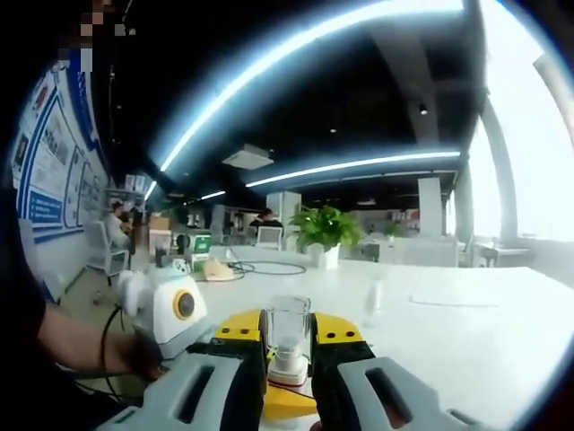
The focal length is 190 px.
The distance separating the surface at (262, 107) and the surface at (245, 78) is roughly 0.93 m.
Measured from the camera, the surface at (408, 216) is 4.43 m away.
The distance between the lens and the surface at (245, 78) is 1.50 m.
